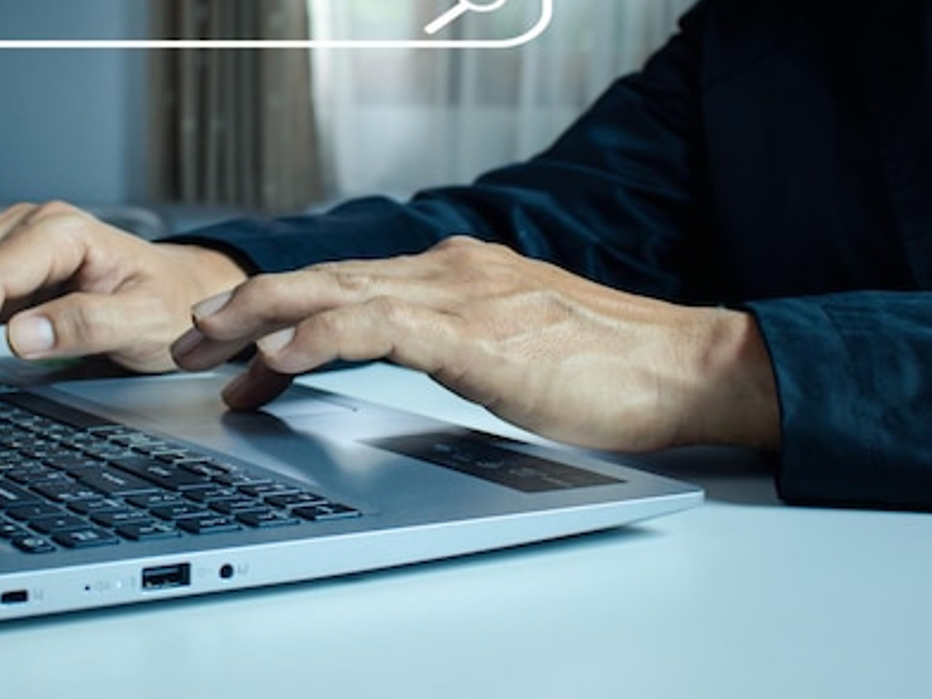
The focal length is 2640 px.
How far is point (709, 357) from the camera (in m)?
0.95
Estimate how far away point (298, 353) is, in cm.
92.4
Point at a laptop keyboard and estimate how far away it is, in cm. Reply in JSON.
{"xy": [43, 467], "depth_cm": 86.4}
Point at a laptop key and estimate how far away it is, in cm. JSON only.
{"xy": [162, 474], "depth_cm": 85.3}
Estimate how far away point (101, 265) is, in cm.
110.9
